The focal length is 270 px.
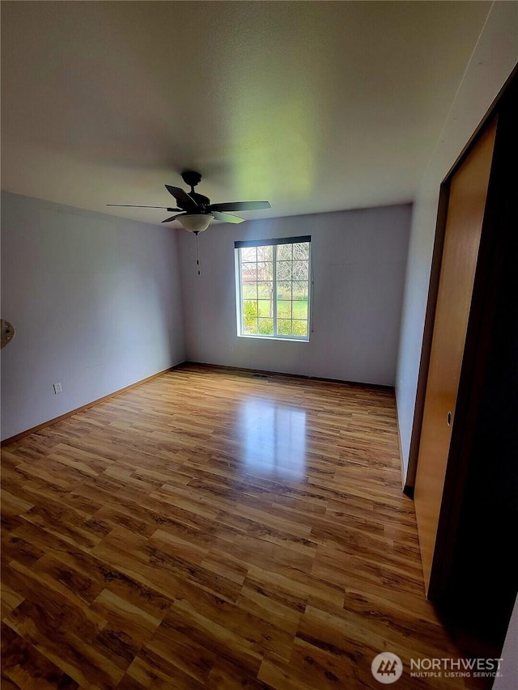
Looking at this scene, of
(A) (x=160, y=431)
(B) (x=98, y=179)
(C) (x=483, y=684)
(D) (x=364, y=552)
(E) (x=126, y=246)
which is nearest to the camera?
(C) (x=483, y=684)

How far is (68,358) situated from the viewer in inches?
123

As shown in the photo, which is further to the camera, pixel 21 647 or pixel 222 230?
pixel 222 230

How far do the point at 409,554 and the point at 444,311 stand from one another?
53.5 inches

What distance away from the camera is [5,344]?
8.21 ft

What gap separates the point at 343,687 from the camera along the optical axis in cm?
103

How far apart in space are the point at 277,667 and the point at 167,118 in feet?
8.55

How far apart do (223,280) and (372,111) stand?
3.24m

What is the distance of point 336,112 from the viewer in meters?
1.43

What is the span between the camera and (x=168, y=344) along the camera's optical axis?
4.68 meters

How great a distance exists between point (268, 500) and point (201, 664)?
35.0 inches

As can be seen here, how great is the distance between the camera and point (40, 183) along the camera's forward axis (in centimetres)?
234

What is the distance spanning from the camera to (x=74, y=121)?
4.84 feet

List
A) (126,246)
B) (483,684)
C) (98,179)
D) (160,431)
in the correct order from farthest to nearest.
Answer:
(126,246) → (160,431) → (98,179) → (483,684)

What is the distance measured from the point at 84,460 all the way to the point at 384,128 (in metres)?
3.30

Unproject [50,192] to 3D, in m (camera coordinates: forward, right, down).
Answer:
(2.60, -2.00, -1.46)

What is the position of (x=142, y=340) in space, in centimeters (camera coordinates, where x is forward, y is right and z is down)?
(415, -178, -6)

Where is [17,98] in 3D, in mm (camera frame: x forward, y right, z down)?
(1278, -1140, -1165)

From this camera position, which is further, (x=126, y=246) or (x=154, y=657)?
(x=126, y=246)

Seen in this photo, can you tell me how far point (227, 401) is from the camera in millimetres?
3482

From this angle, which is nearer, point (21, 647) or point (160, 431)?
point (21, 647)

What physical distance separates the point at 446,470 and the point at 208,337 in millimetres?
4087

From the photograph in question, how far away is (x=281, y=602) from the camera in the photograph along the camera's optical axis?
4.28ft
